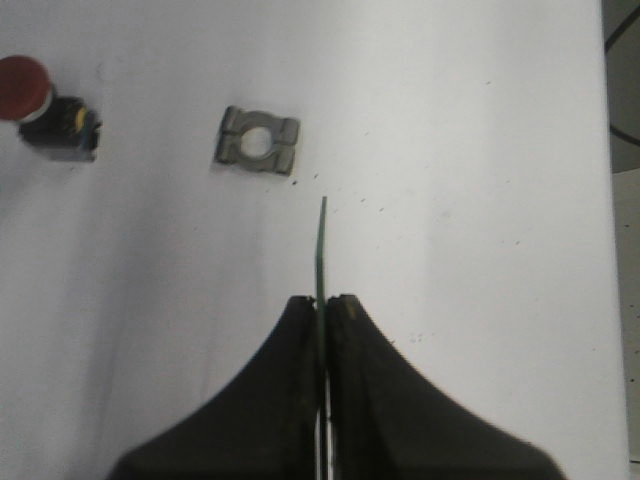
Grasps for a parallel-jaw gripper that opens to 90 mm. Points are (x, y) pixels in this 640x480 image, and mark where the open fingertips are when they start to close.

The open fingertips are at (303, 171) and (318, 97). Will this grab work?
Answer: No

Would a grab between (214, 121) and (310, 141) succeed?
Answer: Yes

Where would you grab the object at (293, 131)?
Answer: [[250, 188], [267, 102]]

